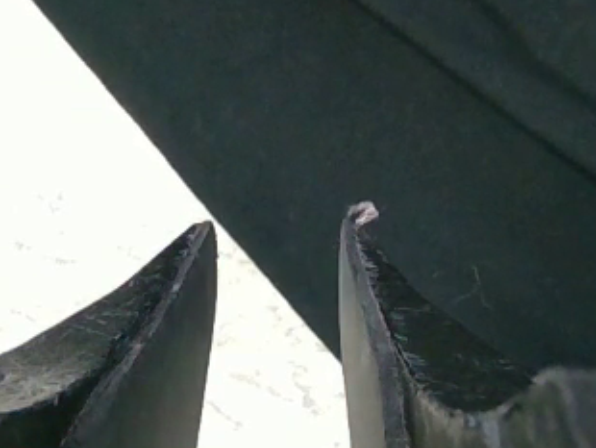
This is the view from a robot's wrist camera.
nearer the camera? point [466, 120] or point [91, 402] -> Point [91, 402].
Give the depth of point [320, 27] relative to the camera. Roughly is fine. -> 24 centimetres.
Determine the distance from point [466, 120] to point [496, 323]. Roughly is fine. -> 7 centimetres.
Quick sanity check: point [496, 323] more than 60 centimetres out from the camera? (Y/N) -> N.
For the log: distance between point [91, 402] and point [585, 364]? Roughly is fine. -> 20 centimetres.
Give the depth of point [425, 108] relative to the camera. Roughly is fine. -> 24 centimetres.
